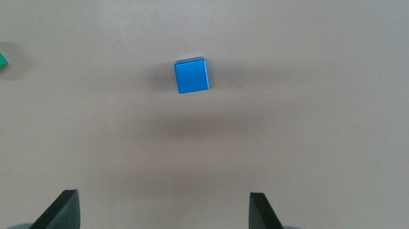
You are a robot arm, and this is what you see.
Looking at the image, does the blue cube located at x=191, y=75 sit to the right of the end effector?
yes
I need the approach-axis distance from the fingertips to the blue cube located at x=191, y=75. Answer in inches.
About 12.0 in, forward only.
